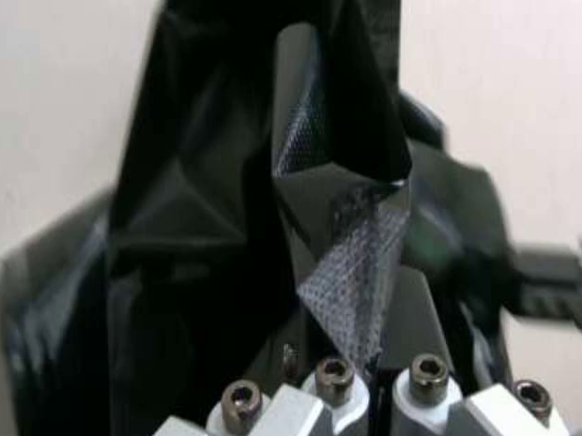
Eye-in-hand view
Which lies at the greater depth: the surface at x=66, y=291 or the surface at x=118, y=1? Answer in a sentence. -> As for the surface at x=66, y=291 and the surface at x=118, y=1, the farther away is the surface at x=118, y=1.
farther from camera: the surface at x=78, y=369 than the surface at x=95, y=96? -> no
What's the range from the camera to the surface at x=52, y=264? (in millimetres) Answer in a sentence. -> Relative to the camera, the surface at x=52, y=264 sits at a depth of 236 mm.
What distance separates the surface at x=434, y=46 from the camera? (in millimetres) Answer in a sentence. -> The surface at x=434, y=46 appears at a camera distance of 490 mm.
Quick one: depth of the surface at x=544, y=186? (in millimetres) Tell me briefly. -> The surface at x=544, y=186 sits 669 mm from the camera.
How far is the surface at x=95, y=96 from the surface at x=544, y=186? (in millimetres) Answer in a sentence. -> Measured point to point, the surface at x=95, y=96 and the surface at x=544, y=186 are 631 mm apart.
